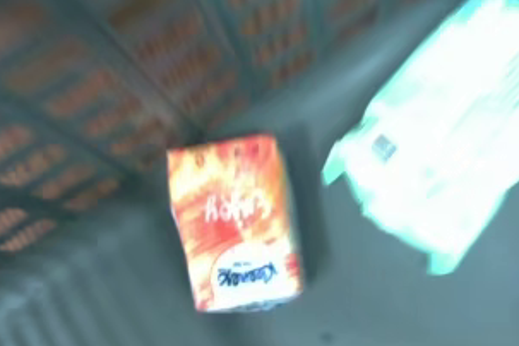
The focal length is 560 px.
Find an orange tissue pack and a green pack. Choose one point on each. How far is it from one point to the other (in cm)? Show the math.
Orange tissue pack: pixel (226, 175), depth ≈ 25.1 cm
Green pack: pixel (466, 119), depth ≈ 25.3 cm
Offset across the image ≈ 11.2 cm
Depth offset = 25.3 − 25.1 = 0.2 cm
Straight-line distance = √(offset across the image² + depth offset²) = √(11.2² + 0.2²) = 11.2 cm
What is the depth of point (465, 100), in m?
0.253
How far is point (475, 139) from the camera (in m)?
0.252
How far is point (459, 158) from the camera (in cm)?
25.3
